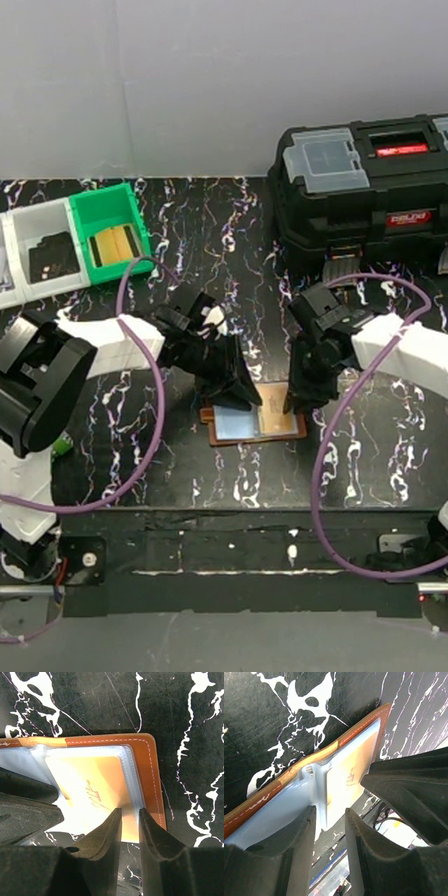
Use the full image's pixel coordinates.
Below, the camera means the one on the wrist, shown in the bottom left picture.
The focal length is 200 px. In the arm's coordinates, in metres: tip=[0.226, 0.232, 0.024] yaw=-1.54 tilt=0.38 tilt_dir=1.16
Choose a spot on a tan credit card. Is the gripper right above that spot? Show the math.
Tan credit card: at (92, 781)
Spot straight below the gripper: (130, 808)
Gap right in the image ~ -0.028 m
Gap up in the image ~ 0.020 m
Image right, in the arm's axes = (cos(yaw), sin(yaw)) = (cos(-1.54), sin(-1.54)) = (0.031, -1.000)
Image up, in the arm's axes = (-sin(yaw), cos(yaw)) = (1.000, 0.031)
Move = gap right * image right + gap up * image up = -0.028 * (0.031, -1.000) + 0.020 * (1.000, 0.031) = (0.019, 0.029) m
Target = tip + move = (0.226, 0.232) + (0.019, 0.029) = (0.245, 0.261) m
Distance to move = sqrt(0.019**2 + 0.029**2) = 0.035 m
Lined up (within 0.02 m)? 0.035 >= 0.02, so no
